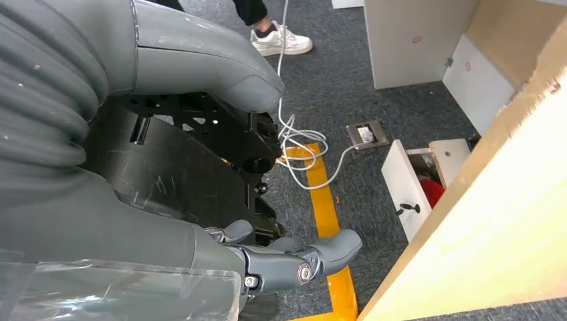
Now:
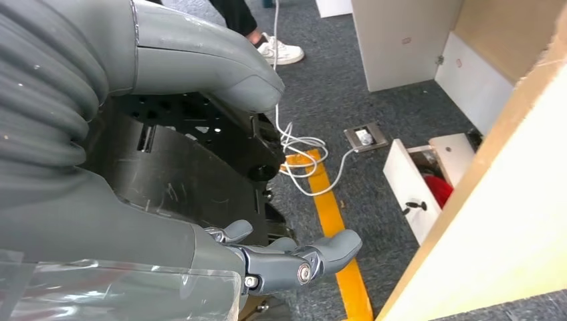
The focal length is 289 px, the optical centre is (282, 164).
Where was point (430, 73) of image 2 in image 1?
[439, 74]
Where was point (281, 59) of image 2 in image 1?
[289, 49]
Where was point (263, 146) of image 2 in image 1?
[259, 140]
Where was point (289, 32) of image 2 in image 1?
[299, 21]
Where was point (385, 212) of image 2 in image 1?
[379, 211]
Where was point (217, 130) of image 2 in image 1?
[215, 122]
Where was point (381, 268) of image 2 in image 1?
[370, 266]
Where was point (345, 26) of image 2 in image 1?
[357, 19]
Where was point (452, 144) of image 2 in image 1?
[452, 148]
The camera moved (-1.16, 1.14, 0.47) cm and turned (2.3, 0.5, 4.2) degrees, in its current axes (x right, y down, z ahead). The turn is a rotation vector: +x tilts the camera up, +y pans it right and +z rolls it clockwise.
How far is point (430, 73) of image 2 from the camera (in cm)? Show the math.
In image 1: (439, 74)
Lens distortion: small
Without the rotation = (439, 74) rotated by (-2.3, -0.5, -4.2) degrees = (427, 76)
Parallax in x = 427 - 430 = -3 px, too small to triangulate
Depth ≈ 123.2 cm
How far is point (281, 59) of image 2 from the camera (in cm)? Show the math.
In image 1: (289, 49)
Lens distortion: small
Without the rotation = (289, 49) rotated by (-2.3, -0.5, -4.2) degrees = (279, 62)
Parallax in y = 62 - 59 = 3 px, too small to triangulate
Depth ≈ 146.9 cm
